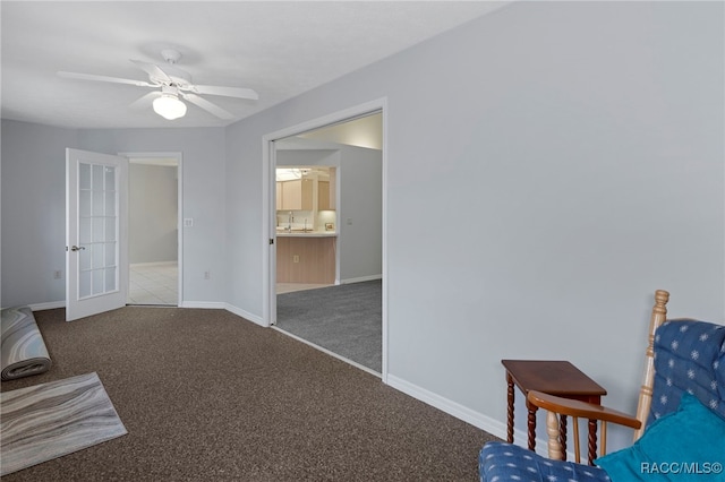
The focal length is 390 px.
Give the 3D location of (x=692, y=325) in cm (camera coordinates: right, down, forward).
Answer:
(116, 30, 136)

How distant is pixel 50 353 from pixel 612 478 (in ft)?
14.1

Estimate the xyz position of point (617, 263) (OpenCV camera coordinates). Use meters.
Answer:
(1.19, 0.10, 1.81)

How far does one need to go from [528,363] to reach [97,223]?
5333 mm

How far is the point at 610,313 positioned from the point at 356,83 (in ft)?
7.98

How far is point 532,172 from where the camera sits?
2096 mm

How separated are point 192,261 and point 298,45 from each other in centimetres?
361

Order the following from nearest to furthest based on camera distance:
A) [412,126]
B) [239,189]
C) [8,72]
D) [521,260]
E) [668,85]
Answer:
[668,85] → [521,260] → [412,126] → [8,72] → [239,189]

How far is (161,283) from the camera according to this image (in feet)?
24.2

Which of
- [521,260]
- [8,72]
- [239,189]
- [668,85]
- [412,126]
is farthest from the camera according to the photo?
[239,189]

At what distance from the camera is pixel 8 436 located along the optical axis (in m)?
2.21

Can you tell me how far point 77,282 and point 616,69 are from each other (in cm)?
553

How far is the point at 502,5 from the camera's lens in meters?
2.18

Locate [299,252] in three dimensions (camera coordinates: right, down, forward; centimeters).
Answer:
(-122, 23, 757)

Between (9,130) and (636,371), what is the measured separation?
6778 millimetres

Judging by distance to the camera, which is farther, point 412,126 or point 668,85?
point 412,126

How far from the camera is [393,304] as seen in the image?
291 centimetres

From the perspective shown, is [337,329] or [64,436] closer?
[64,436]

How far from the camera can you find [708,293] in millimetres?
1587

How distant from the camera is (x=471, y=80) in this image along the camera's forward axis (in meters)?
2.37

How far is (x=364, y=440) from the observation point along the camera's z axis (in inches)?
86.7

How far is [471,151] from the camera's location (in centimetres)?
237

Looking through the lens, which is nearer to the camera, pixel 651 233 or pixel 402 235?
pixel 651 233
